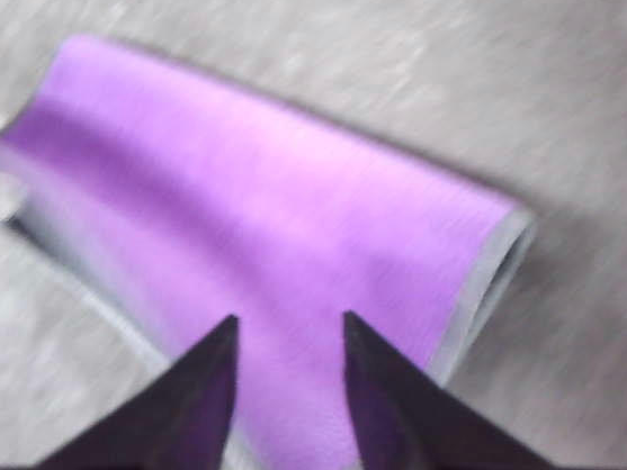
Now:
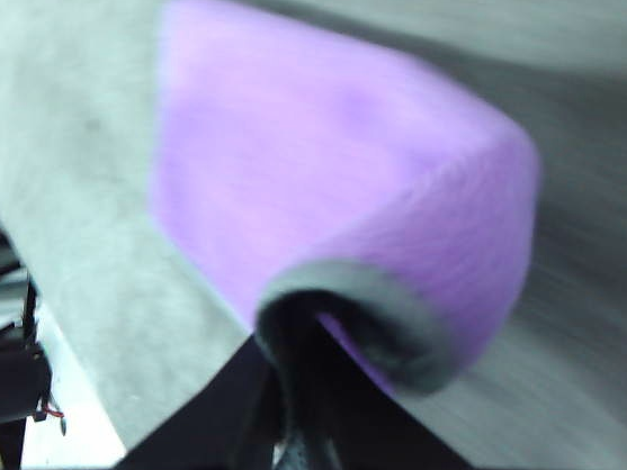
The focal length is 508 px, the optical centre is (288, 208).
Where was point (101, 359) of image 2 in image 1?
out of view
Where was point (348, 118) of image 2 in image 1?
[210, 142]
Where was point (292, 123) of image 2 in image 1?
[162, 142]
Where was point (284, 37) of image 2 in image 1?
[166, 78]
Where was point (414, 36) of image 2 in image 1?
[264, 95]
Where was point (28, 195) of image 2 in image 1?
out of view
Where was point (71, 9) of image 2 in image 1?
out of view
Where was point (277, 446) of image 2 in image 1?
on the gripper
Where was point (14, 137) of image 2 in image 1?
out of view
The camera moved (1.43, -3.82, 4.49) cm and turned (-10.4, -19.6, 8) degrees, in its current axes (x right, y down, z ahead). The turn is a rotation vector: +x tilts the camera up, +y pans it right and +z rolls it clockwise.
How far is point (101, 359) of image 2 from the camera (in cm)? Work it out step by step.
Same point in image 1: out of view, so can't triangulate
Estimated depth ≈ 35.9 cm
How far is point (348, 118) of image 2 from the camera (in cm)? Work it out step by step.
Same point in image 1: (210, 142)
Lens distortion: small
Corrected for the turn = (210, 142) rotated by (10.4, 19.6, -8) degrees = (370, 44)
Shift in y = 44 - 118 = -74 px
Pixels from centre = 44 - 208 = -164 px
Depth = (focal length * move down - pixels from centre * move ahead) / shift = (508 * (-3.82) - (-164) * 4.49) / (-74) = (-1940.56 - (-736.36)) / (-74) = -1204.2 / (-74) = 16.3 cm
